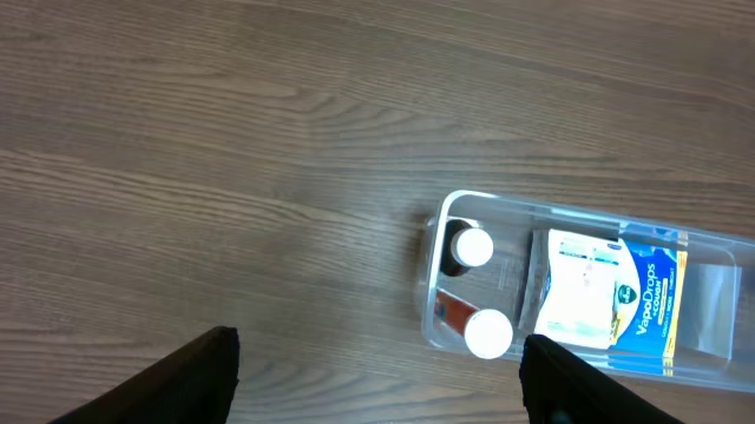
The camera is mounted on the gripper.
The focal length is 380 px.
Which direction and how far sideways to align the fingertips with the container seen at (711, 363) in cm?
Maybe 32.6 centimeters right.
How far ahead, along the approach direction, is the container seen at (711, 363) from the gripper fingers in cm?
The container seen at (711, 363) is 19.9 centimeters ahead.
